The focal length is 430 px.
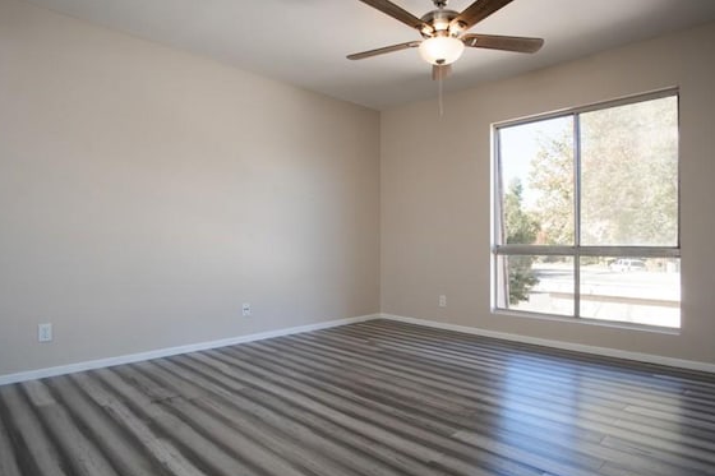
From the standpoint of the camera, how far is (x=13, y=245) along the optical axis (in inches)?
125

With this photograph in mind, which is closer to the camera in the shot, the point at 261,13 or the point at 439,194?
the point at 261,13

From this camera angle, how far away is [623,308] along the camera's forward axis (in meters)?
3.80

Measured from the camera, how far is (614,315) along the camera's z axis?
3.85 m

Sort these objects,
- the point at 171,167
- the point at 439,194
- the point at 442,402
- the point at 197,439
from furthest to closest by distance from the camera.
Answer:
the point at 439,194 → the point at 171,167 → the point at 442,402 → the point at 197,439

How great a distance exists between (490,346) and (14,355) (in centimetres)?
390

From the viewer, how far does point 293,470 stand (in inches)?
74.9

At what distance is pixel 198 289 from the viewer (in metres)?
4.11

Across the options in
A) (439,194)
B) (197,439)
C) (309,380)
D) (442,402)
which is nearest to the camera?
(197,439)

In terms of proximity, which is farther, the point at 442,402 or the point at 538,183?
the point at 538,183

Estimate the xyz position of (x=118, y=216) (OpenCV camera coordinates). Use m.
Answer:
(-1.97, -0.18, 3.63)

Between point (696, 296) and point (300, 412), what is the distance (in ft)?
10.6

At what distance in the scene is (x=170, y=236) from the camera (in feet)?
12.9

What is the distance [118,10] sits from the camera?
11.0ft

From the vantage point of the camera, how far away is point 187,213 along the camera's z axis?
159 inches

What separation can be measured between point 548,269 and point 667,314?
109cm

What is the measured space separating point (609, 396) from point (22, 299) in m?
4.16

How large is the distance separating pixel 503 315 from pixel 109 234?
12.5 feet

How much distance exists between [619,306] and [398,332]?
7.34 ft

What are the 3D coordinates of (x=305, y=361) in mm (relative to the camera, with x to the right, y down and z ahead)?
(-438, 1062, 3653)

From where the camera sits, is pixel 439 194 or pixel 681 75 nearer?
pixel 681 75

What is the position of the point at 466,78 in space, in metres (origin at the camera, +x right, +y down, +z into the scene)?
(1.17, -1.70, 4.56)

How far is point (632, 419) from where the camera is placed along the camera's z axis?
93.1 inches
